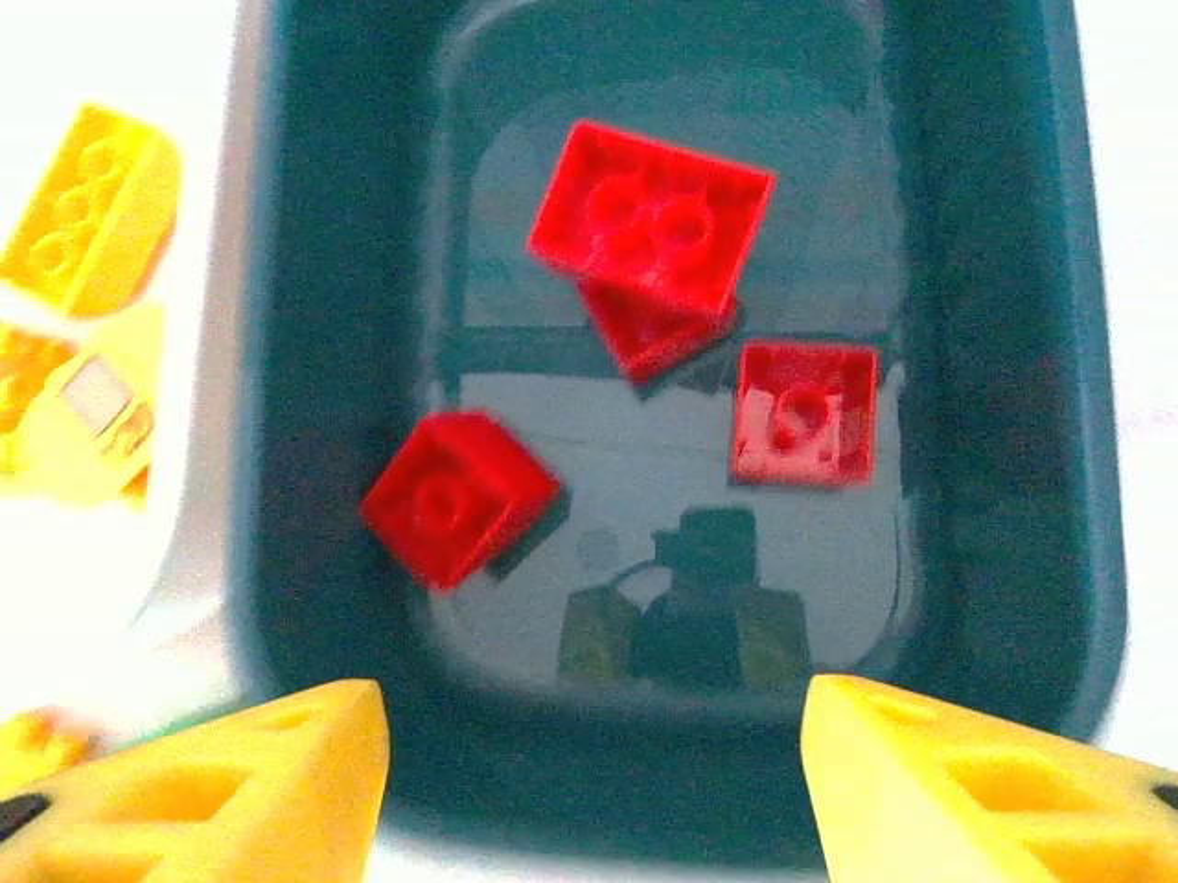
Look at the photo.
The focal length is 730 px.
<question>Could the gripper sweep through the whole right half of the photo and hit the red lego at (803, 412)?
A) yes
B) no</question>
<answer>A) yes</answer>
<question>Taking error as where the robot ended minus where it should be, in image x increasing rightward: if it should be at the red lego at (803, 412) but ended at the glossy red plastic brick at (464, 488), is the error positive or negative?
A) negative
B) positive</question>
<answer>A) negative</answer>
